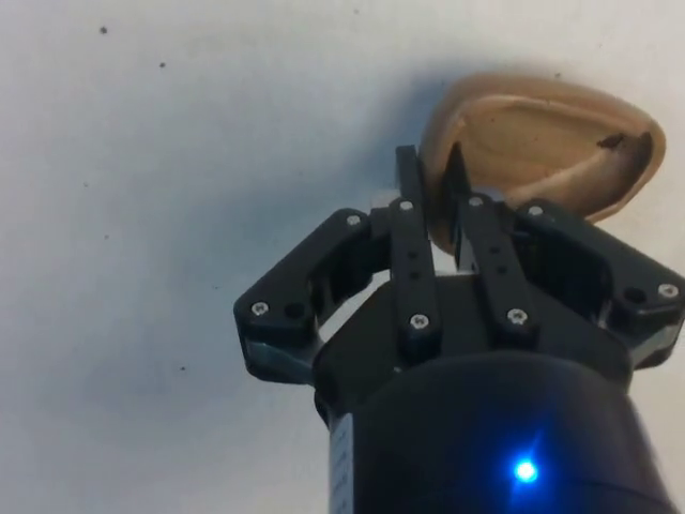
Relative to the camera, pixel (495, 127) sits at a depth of twenty-three centimetres.
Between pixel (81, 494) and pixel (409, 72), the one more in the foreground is pixel (409, 72).
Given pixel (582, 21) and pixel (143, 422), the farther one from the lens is pixel (143, 422).
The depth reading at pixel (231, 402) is thirty-eight centimetres.
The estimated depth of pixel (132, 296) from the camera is thirty-three centimetres.
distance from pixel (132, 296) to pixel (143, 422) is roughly ten centimetres
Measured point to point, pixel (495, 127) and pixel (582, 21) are six centimetres apart.
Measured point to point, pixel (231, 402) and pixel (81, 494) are fourteen centimetres apart.
